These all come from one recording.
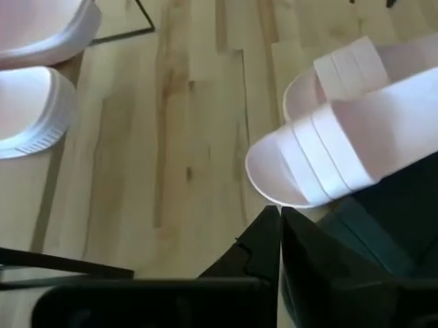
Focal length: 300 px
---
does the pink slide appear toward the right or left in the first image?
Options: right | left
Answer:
right
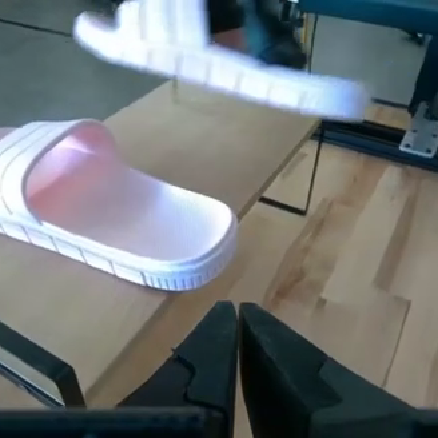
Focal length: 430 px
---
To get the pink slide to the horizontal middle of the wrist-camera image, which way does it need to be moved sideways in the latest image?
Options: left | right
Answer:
right
